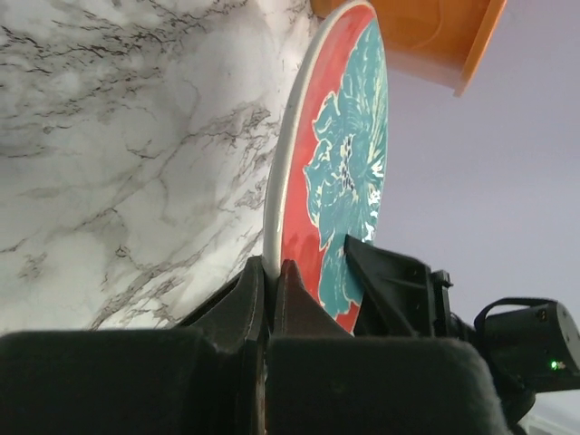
Camera distance of the spot at pixel column 432, row 16?
Options: 0.206 m | 0.105 m | 0.147 m | 0.289 m
Answer:
0.289 m
Camera distance of the spot at pixel column 422, row 156?
Options: 0.635 m | 1.186 m
Answer:
0.635 m
Camera distance of the spot at pixel column 541, row 227?
Options: 0.298 m | 0.595 m | 1.189 m | 2.377 m
Answer:
0.595 m
